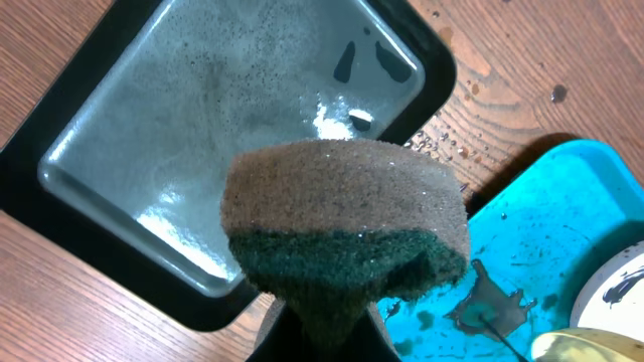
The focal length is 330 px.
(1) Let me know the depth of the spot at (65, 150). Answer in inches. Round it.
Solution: ~9 inches
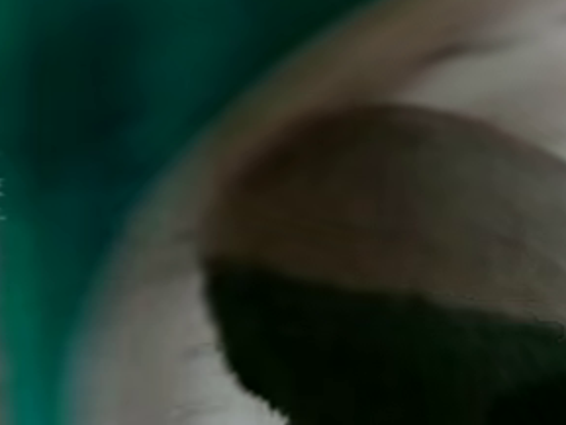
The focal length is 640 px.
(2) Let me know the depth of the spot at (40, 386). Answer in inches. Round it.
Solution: ~5 inches
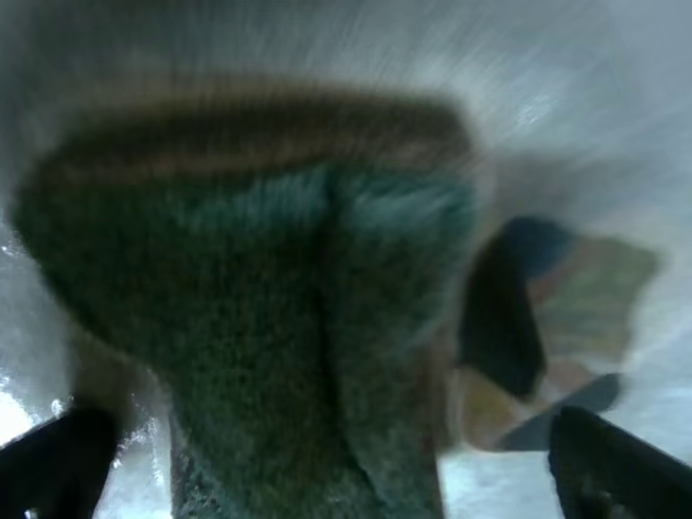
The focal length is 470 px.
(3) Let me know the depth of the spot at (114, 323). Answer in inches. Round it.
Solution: ~3 inches
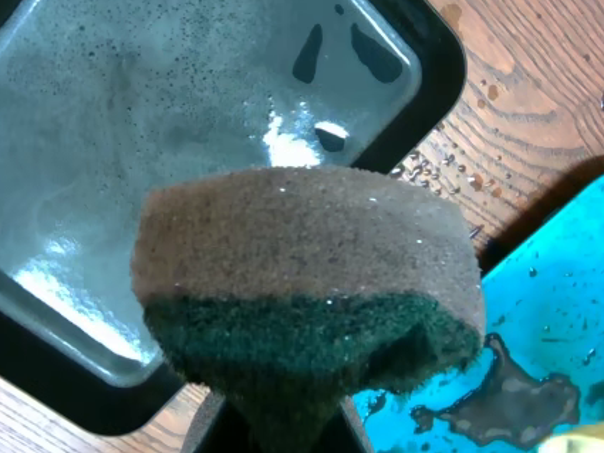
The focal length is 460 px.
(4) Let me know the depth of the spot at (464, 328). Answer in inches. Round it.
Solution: ~3 inches
